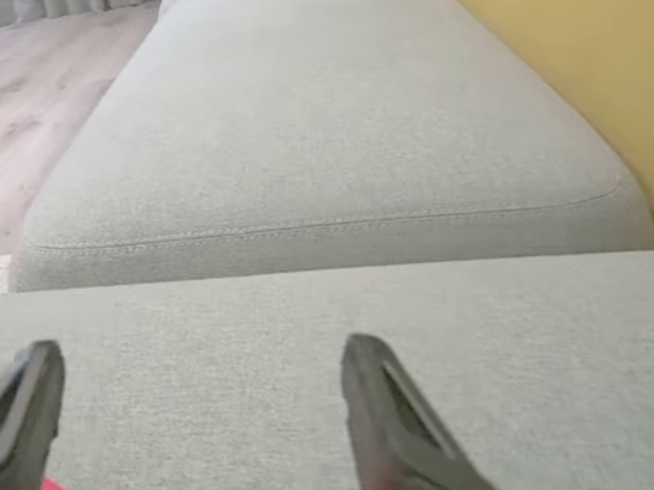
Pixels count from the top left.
Q: Compute the depth of the spot at (181,308) in camera coordinates. (Unit: centimeters)
A: 40.6 centimetres
Q: Compute the depth of the longer pale grey sofa seat at (319,123) in camera coordinates. (Unit: centimeters)
A: 69.1 centimetres
Q: Compute the depth of the spot at (633,417) in camera coordinates. (Unit: centimeters)
A: 30.5 centimetres
Q: Compute the depth of the spot at (140,296) in camera coordinates. (Unit: centimeters)
A: 42.7 centimetres
